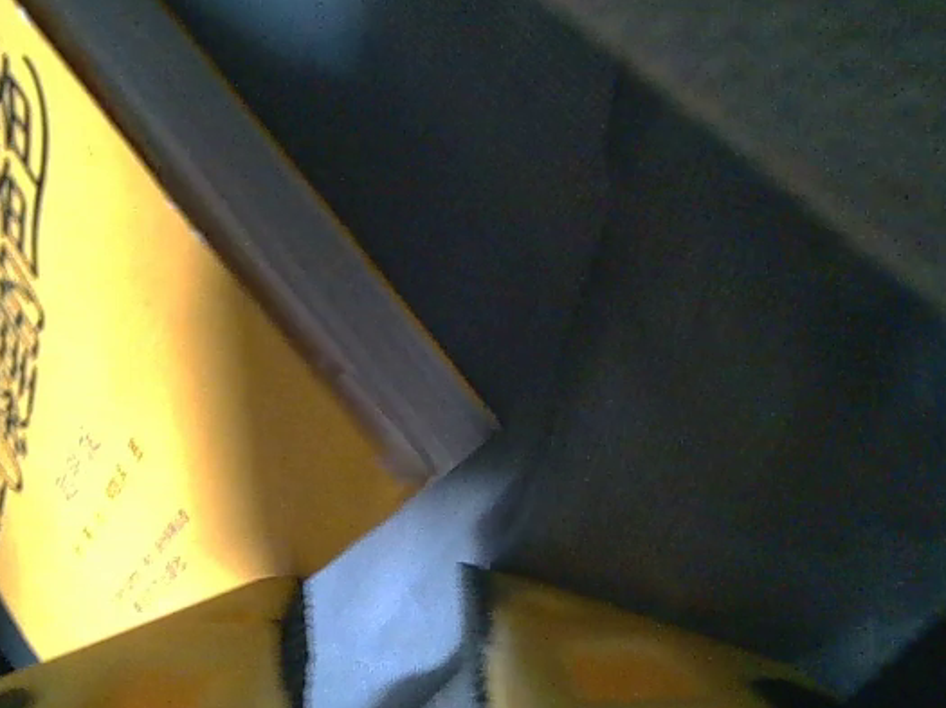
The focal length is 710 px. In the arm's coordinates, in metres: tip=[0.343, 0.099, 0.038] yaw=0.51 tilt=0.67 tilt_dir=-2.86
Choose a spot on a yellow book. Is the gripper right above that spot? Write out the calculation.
Yellow book: at (123, 447)
Going straight down, the gripper lands at: (434, 565)
Gap right in the picture: about -0.046 m
Gap up in the picture: about 0.013 m
Picture right, in the arm's axes = (cos(yaw), sin(yaw)) = (cos(0.51), sin(0.51)) = (0.873, 0.488)
Picture up, in the arm's axes = (-sin(yaw), cos(yaw)) = (-0.488, 0.873)
Move = gap right * picture right + gap up * picture up = -0.046 * (0.873, 0.488) + 0.013 * (-0.488, 0.873) = (-0.047, -0.011) m
Goal = tip + move = (0.343, 0.099) + (-0.047, -0.011) = (0.296, 0.088) m
Length of the move = sqrt((-0.047)^2 + (-0.011)^2) = 0.048 m
Lined up (within 0.02 m)? 0.048 >= 0.02, so no
